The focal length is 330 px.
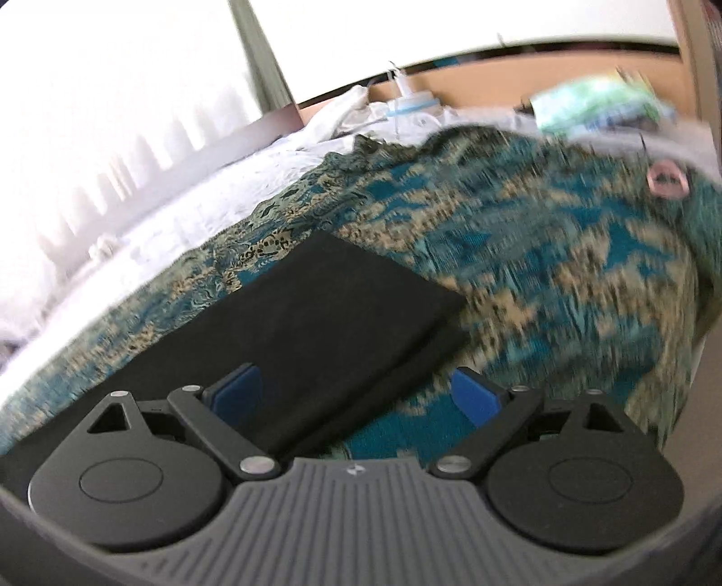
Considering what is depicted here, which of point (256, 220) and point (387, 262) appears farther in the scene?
point (256, 220)

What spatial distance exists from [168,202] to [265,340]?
1445mm

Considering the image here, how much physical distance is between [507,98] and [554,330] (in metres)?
0.666

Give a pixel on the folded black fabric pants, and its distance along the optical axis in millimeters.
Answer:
[315,307], 247 millimeters

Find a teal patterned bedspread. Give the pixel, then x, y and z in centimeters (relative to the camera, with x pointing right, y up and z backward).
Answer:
(564,280), at (12.1, 0.4, -17.1)

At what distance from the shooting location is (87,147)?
108.8 cm

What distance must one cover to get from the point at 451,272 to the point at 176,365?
0.785ft

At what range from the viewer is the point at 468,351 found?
0.550ft

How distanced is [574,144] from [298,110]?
1.417 meters

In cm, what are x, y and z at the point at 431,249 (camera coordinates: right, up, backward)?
(5.6, 2.8, -25.2)

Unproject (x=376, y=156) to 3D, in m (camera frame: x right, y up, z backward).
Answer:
(0.026, 0.179, -0.441)

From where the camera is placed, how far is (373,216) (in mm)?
341

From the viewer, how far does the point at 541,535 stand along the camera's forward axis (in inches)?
1.36

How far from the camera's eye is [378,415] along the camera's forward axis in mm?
160

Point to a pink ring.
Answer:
[667, 180]

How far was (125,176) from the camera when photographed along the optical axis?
4.061ft

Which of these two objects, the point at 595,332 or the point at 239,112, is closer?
the point at 595,332

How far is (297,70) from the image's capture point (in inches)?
47.54

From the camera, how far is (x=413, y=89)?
799 millimetres

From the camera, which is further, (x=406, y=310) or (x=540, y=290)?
(x=406, y=310)
